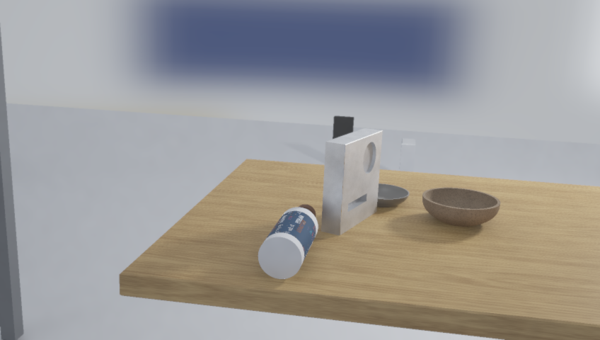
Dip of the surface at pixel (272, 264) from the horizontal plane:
90 degrees
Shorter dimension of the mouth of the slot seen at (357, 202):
12 mm
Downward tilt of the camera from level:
14 degrees
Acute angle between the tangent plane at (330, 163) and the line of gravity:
0 degrees
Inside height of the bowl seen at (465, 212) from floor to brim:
33 mm
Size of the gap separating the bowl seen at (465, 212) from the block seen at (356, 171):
70 mm
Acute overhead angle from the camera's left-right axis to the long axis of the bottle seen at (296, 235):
79 degrees
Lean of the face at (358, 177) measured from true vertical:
0 degrees
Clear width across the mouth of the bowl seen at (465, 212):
109 mm
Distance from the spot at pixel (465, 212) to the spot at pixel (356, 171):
171 mm
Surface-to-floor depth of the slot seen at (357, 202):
9 mm
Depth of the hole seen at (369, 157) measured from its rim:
6 mm
